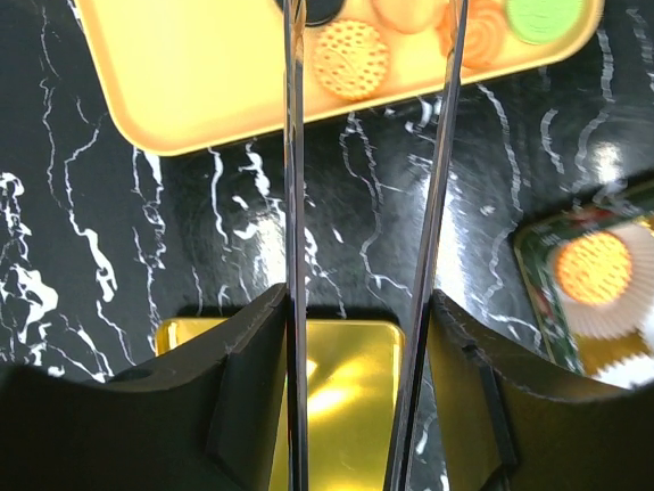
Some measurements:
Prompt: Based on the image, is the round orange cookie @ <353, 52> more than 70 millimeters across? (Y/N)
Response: N

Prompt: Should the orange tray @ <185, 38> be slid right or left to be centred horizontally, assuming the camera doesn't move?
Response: right

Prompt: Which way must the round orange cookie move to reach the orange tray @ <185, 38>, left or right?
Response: left

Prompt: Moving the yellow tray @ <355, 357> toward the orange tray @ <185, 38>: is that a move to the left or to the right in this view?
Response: left

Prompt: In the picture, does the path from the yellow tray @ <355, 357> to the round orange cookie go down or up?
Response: up

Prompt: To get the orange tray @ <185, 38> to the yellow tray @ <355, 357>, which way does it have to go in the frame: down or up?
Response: down

